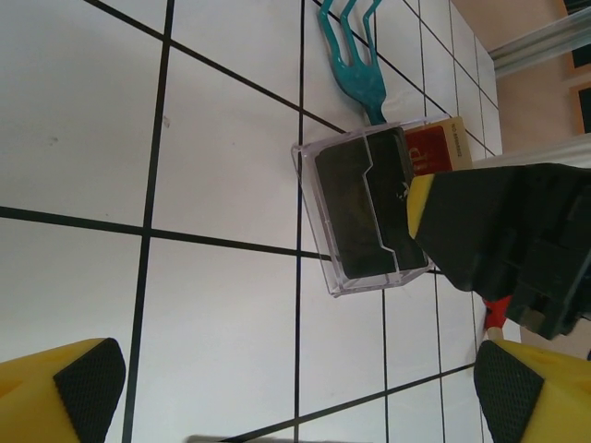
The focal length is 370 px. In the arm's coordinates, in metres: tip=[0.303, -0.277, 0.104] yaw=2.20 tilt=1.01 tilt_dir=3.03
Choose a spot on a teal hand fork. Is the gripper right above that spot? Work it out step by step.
Teal hand fork: pixel (360, 78)
Going straight down, the gripper lands at: (138, 334)
Error right in the picture ~ 0.165 m
Error up in the picture ~ 0.198 m
Picture right, in the arm's axes = (cos(yaw), sin(yaw)) = (cos(2.20), sin(2.20)) = (-0.589, 0.808)
Picture up, in the arm's axes = (-sin(yaw), cos(yaw)) = (-0.808, -0.589)
Move = error right * picture right + error up * picture up = 0.165 * (-0.589, 0.808) + 0.198 * (-0.808, -0.589) = (-0.257, 0.017) m
New position = tip + move = (0.303, -0.277) + (-0.257, 0.017) = (0.046, -0.260) m
Length of the move = sqrt((-0.257)**2 + 0.017**2) = 0.258 m
Lined up (within 0.02 m)? 0.258 >= 0.02, so no
